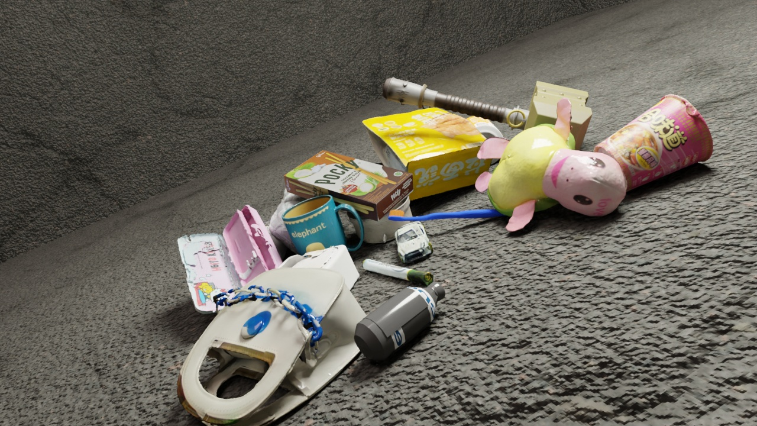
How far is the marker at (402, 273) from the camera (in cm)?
71.9
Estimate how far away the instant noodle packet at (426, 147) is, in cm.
98.1
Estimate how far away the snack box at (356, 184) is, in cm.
87.9
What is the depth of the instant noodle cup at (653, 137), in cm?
69.4
